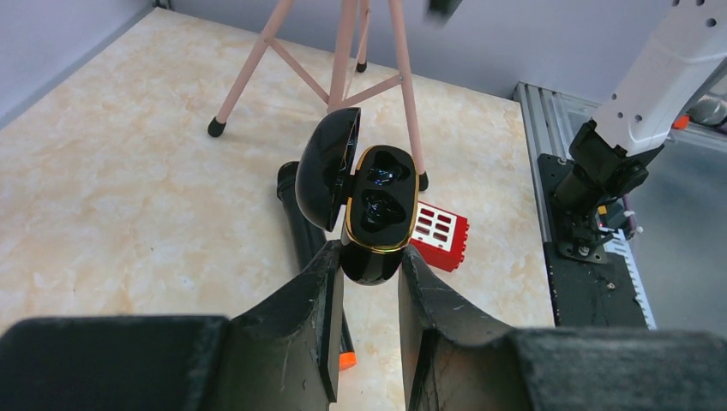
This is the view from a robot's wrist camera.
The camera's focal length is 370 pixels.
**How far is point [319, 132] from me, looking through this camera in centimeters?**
12.2 cm.

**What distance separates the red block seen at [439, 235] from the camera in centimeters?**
43.5 cm.

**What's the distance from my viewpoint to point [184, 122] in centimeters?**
51.6 cm.

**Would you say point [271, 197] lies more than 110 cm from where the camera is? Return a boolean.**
False

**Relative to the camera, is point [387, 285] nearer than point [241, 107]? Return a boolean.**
True

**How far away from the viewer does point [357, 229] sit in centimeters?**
11.4 cm.

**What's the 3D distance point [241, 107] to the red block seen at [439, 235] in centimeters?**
35.1 cm.

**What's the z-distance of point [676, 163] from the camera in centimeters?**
67.4 cm.

